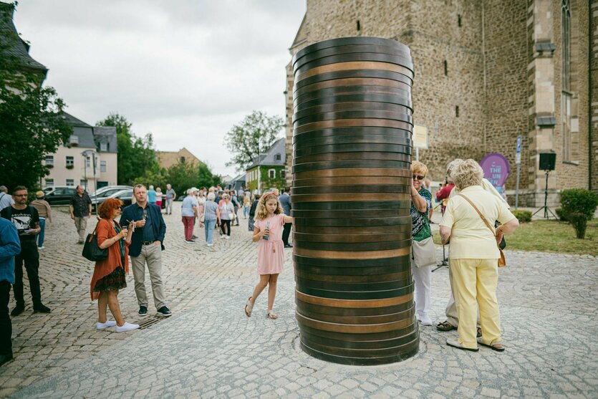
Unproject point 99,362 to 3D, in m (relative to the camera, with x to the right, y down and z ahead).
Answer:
(-1.97, 1.61, 3.89)

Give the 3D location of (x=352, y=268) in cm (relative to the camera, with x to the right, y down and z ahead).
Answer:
(48, 61, 352)

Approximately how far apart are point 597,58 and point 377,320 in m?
30.8

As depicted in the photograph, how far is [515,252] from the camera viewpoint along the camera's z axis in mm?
9516

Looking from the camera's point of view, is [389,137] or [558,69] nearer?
[389,137]

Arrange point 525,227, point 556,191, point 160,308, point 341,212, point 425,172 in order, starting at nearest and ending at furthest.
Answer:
1. point 341,212
2. point 425,172
3. point 160,308
4. point 525,227
5. point 556,191

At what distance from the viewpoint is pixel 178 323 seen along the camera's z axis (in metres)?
5.03

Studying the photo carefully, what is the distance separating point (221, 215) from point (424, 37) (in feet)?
52.8

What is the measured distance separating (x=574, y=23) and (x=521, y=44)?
15.5 feet

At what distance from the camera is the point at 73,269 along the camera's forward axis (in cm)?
897

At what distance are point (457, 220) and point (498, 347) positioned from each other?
1.26 metres

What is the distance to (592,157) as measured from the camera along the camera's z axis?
84.7ft

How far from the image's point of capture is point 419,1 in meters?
22.1

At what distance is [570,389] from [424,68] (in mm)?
22412

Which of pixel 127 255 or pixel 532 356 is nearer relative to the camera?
pixel 532 356

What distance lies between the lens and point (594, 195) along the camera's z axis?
12133mm

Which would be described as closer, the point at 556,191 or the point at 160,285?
the point at 160,285

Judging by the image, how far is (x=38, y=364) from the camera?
160 inches

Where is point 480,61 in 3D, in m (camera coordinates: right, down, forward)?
(11.60, -8.80, 25.20)

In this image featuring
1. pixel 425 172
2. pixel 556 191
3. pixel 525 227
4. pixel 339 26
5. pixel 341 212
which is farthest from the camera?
pixel 339 26

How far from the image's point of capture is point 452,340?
13.0ft

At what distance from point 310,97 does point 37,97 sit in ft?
49.8

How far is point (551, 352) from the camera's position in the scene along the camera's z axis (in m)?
3.71
